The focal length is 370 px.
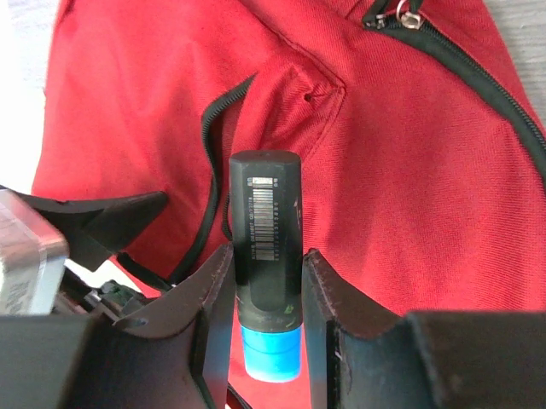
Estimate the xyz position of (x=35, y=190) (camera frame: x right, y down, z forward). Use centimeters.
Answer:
(-21.3, -1.3, 32.9)

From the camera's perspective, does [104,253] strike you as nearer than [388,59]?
No

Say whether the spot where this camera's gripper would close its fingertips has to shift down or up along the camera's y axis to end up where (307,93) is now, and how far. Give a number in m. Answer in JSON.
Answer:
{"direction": "up", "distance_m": 0.079}

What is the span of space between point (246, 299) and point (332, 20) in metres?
0.15

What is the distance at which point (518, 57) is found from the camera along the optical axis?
218 millimetres

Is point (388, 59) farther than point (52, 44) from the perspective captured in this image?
No

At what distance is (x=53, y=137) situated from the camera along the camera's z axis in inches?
12.10

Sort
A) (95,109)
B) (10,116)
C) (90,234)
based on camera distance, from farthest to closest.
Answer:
(10,116)
(95,109)
(90,234)

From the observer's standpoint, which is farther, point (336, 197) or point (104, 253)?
point (104, 253)

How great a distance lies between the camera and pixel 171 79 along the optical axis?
23.6 cm

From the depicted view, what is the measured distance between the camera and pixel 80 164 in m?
0.30

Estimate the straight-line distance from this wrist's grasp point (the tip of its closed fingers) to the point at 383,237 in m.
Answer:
0.08

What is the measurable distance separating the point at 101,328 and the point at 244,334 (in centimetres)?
12.5

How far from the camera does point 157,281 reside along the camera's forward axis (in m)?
0.30

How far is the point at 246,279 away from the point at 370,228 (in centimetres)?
9.5

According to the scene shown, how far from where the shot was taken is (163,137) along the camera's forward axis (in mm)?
256

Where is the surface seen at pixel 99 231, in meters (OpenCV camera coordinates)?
(-0.113, 0.018, 0.240)

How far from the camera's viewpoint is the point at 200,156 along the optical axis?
0.26 metres

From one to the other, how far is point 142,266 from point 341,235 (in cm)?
17.4

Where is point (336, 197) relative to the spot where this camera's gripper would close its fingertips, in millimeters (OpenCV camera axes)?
(37, -24, 55)

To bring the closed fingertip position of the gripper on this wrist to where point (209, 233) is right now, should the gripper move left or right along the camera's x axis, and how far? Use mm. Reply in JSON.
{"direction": "left", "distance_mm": 45}

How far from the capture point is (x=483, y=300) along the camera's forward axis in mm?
188

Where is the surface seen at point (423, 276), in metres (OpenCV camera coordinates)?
(0.083, 0.040, 0.202)

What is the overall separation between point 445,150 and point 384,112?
3.6 cm

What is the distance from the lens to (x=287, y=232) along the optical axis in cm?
12.8

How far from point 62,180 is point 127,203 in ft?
0.34

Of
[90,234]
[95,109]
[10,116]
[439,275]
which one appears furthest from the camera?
[10,116]
